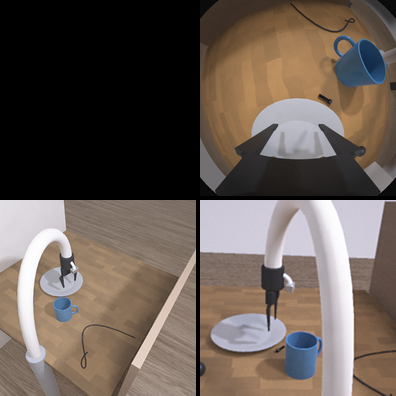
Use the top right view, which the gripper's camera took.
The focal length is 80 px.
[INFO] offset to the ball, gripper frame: Right: 22.2 centimetres, down: 13.6 centimetres, forward: 1.7 centimetres.
